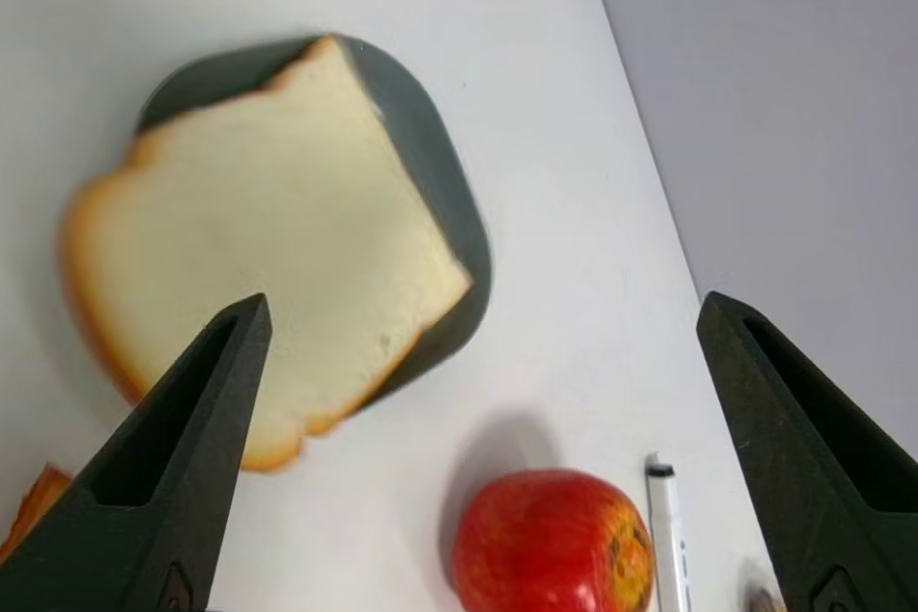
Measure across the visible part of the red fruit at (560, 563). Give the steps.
True size ≈ 8.4 cm
Opposite edges: (452, 552), (654, 573)
Size in the image = √((654 − 452)² + (573 − 552)²) = 203 px
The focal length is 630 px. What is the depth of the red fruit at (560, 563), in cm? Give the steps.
Depth = focal length × true size ÷ size in the image = 630 × 8.4 ÷ 203 = 26.1 cm
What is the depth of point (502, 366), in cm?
31.3
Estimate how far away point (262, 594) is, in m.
0.229
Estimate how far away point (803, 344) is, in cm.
39.3
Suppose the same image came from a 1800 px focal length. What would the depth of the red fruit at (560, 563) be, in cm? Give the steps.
Depth = focal length × true size ÷ size in the image = 1800 × 8.4 ÷ 203 = 74.5 cm
